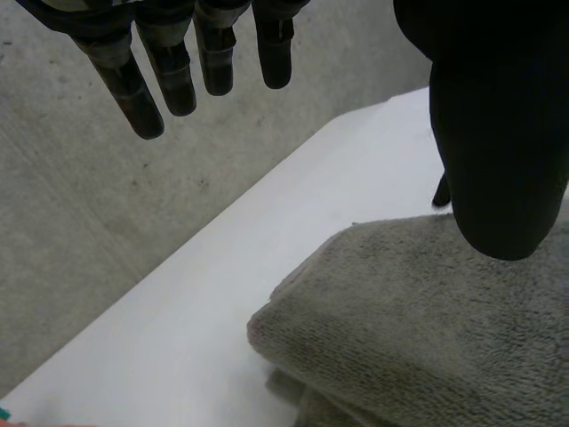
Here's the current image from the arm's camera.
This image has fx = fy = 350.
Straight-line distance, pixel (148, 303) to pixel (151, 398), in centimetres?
22.0 centimetres
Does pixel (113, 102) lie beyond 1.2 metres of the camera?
No
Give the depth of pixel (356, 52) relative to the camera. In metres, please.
1.014 metres
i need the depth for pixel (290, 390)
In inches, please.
10.6 inches
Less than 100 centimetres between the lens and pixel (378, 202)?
Yes
